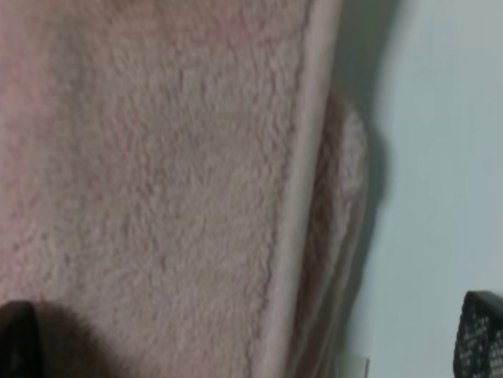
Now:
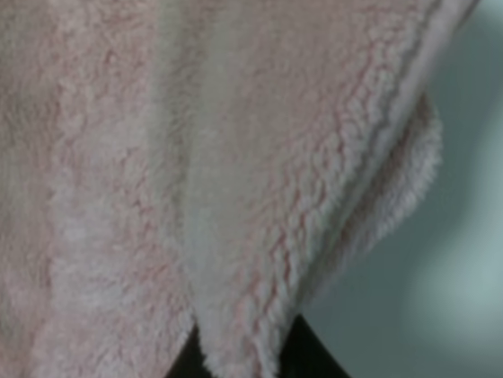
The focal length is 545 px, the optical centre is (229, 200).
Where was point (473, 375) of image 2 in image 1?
out of view
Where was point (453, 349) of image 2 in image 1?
out of view
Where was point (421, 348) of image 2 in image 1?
out of view
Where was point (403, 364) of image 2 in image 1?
out of view
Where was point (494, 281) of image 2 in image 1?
out of view
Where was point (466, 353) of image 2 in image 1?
out of view
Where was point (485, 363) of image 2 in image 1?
out of view
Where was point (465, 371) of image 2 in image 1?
out of view
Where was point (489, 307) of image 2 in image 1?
out of view
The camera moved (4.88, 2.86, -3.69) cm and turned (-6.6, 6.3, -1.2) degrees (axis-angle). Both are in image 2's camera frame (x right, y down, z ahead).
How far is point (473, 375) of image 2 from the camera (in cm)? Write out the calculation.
Same point in image 1: out of view, so can't triangulate
Depth ≈ 19.8 cm
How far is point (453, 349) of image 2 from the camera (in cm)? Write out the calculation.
Same point in image 1: out of view, so can't triangulate
Depth ≈ 19.7 cm
